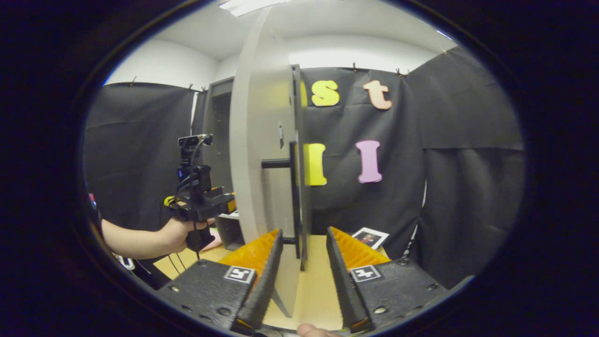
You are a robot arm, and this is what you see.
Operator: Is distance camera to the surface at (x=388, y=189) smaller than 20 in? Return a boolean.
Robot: False
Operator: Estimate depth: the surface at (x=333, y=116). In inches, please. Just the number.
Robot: 34.9
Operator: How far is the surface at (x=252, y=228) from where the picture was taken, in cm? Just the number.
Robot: 13.4
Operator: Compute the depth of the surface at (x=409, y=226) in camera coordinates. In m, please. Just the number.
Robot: 0.810
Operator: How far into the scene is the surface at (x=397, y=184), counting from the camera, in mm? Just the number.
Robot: 821
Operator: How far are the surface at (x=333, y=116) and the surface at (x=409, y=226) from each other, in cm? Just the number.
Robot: 103.9
